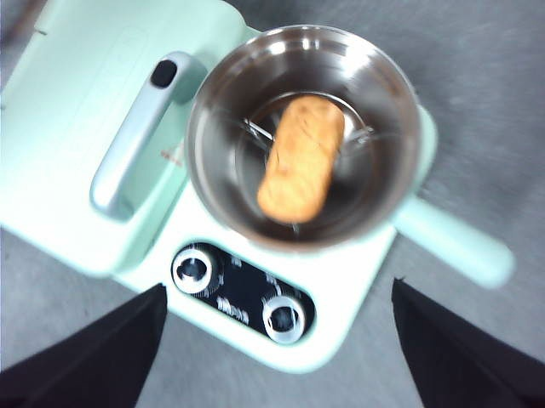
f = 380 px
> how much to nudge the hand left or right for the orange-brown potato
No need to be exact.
right: 15 mm
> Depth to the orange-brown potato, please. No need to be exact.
250 mm
